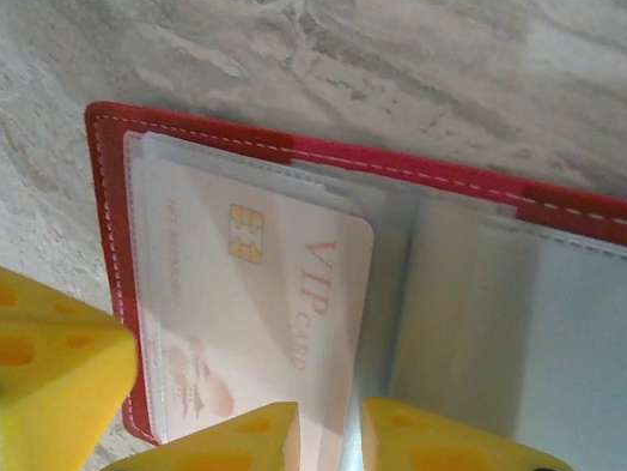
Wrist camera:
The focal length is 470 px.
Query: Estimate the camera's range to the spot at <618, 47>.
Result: It's 62 mm away.
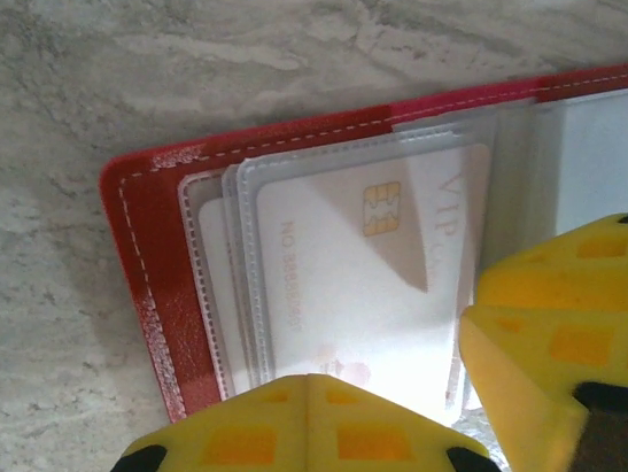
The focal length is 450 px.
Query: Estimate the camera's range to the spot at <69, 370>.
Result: It's 93 mm away.
